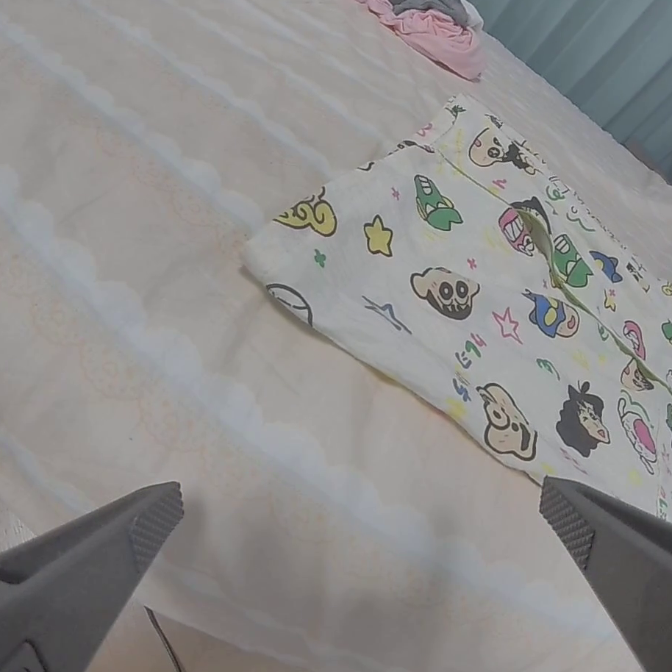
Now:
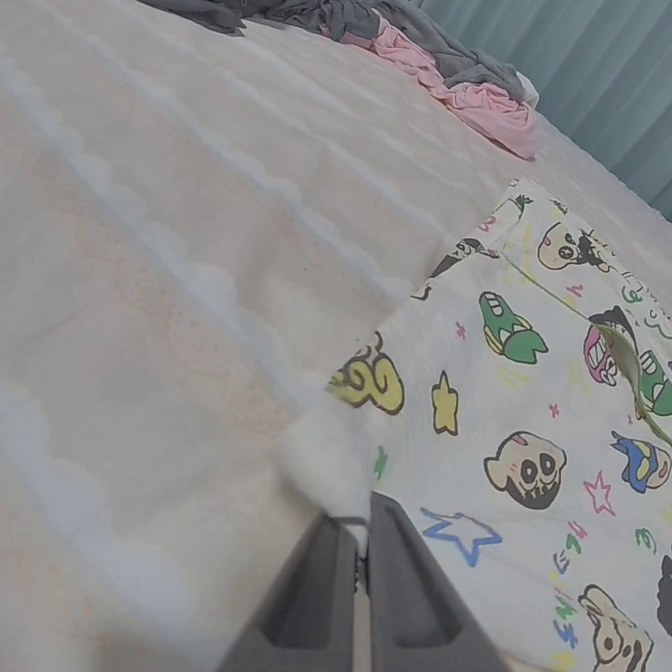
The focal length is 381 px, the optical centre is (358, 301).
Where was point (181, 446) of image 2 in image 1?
[192, 270]
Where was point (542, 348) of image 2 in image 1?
[458, 221]
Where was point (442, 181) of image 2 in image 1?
[384, 97]
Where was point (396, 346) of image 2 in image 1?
[336, 196]
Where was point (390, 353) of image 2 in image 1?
[330, 200]
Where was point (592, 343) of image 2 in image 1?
[508, 221]
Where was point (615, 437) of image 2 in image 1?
[527, 291]
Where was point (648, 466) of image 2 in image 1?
[555, 315]
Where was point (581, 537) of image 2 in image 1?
[480, 345]
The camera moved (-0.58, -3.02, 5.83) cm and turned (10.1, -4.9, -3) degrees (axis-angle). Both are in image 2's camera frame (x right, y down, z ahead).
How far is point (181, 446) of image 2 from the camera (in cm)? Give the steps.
In image 1: (192, 270)
Lens distortion: too large to triangulate
Estimated depth: about 9.8 cm
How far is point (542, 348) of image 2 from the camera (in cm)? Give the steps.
In image 1: (458, 221)
Lens distortion: too large to triangulate
Estimated depth: about 18.2 cm
